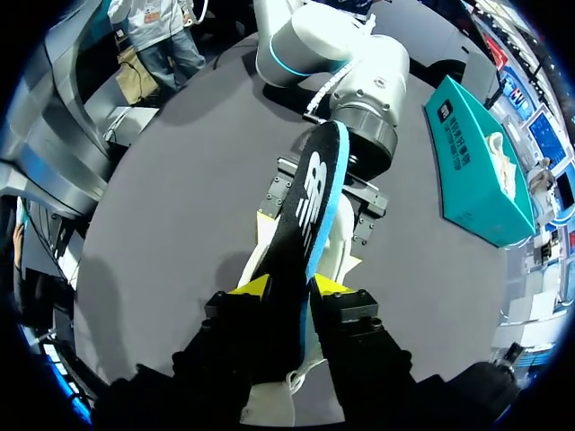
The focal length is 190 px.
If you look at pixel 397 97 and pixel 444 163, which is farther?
pixel 444 163

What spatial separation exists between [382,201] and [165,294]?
29.1 cm

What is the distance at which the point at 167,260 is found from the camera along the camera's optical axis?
208 millimetres

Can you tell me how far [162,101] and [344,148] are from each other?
1689 mm

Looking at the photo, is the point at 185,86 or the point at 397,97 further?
the point at 185,86

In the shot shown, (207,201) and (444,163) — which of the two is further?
(444,163)

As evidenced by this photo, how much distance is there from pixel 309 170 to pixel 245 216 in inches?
5.57

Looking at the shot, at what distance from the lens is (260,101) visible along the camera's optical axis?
0.325 meters

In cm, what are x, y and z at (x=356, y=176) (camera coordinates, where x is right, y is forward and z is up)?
(6.7, 18.8, 3.2)

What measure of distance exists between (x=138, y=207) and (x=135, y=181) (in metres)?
0.054

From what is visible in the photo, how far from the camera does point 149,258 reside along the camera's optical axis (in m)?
0.205

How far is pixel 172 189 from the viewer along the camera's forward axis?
0.802 feet

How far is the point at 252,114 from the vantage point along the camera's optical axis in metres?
0.309

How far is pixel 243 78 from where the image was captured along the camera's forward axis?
13.91 inches

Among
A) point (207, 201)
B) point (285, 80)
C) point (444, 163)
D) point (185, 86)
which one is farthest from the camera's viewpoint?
point (185, 86)

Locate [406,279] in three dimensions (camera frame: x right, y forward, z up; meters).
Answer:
(0.170, 0.229, -0.108)

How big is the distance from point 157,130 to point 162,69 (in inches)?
43.43

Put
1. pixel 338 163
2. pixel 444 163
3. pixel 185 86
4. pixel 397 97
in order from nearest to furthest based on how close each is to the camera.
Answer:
pixel 338 163, pixel 397 97, pixel 444 163, pixel 185 86

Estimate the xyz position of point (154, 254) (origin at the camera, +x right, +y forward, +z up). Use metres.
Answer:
(-0.189, 0.208, -0.066)

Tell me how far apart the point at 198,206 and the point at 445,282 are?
416mm

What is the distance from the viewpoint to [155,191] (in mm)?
240

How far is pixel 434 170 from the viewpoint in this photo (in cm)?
31.4

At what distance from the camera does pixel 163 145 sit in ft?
0.889
